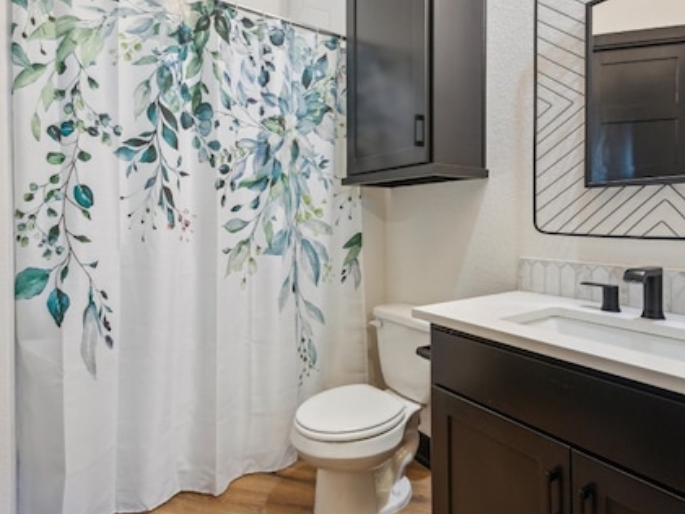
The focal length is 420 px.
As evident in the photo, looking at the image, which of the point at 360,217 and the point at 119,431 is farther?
the point at 360,217

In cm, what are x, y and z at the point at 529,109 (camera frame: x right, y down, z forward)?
(65, -53, 152)

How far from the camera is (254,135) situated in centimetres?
176

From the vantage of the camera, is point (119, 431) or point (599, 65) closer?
point (599, 65)

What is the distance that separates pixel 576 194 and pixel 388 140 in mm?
675

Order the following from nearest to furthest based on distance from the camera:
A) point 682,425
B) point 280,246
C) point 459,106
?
point 682,425 < point 459,106 < point 280,246

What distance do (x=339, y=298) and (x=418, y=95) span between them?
1002 mm

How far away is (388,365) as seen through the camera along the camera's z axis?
6.21ft

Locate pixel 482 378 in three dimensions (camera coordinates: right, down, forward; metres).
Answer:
(0.34, 0.29, 1.10)

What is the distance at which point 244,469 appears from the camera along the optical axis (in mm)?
1877

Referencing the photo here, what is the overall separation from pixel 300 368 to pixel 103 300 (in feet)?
3.00

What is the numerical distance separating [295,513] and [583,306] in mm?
1260

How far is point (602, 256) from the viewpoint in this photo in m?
1.37

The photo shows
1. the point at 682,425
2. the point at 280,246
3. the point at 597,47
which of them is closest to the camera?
the point at 682,425

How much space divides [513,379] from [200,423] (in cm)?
128

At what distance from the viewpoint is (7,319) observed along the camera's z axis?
1.26 metres

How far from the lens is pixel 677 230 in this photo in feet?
3.97

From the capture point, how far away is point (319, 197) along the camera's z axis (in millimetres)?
1977

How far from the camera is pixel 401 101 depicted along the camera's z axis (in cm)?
159

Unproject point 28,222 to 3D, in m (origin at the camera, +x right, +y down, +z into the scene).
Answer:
(-1.02, -0.12, 1.30)

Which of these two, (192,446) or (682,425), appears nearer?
(682,425)

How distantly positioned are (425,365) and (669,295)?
82cm

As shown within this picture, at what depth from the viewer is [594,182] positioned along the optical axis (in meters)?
1.35
